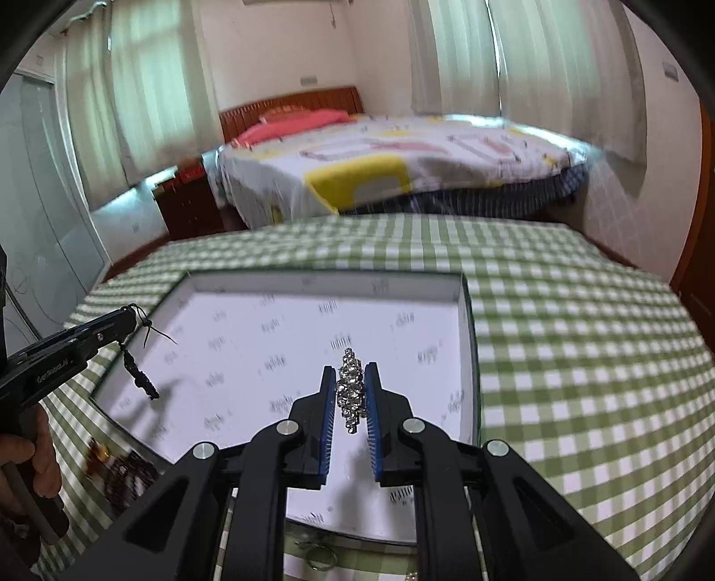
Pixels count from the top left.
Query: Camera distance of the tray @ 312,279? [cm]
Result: 27.4 cm
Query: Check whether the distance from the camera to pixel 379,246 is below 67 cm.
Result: yes
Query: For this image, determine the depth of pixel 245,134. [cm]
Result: 173.2 cm
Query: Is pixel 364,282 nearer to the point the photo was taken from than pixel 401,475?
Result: no
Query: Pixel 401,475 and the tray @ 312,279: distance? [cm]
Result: 23.0 cm
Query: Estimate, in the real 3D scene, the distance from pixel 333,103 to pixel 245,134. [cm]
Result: 98.3 cm
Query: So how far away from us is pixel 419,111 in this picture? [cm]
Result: 162.6 cm
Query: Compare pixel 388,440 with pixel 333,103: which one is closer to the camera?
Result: pixel 388,440
